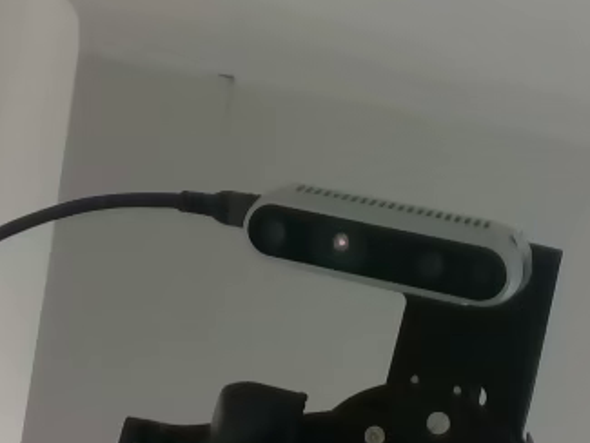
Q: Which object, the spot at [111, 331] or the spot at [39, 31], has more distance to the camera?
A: The spot at [111, 331].
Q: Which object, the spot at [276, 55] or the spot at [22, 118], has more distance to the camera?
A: The spot at [276, 55].
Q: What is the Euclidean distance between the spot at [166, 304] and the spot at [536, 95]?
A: 13.3 inches.
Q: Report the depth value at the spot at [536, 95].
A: 30.8 inches.
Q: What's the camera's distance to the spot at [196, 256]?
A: 35.3 inches.
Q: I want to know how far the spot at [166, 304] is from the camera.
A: 35.3 inches.
